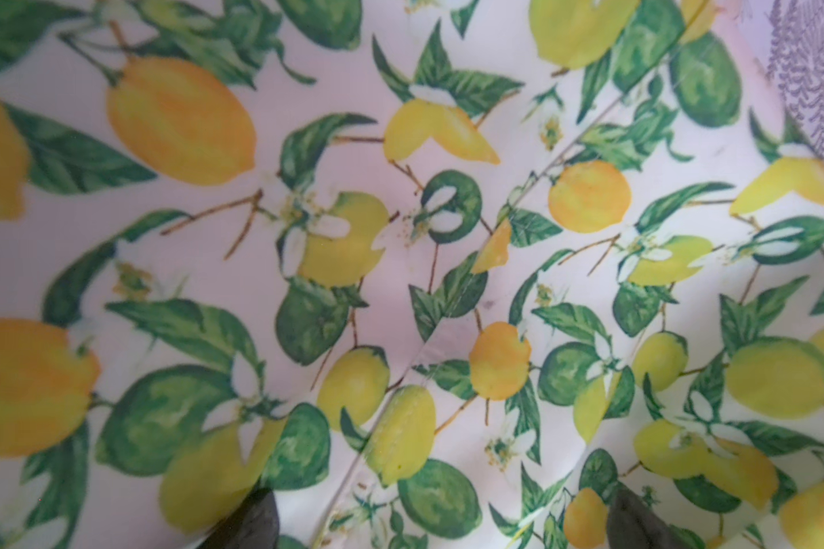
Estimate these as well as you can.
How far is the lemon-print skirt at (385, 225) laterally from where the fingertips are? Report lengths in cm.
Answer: 1.6 cm to the left.
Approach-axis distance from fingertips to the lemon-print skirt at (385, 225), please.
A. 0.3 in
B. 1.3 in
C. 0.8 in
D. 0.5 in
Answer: B
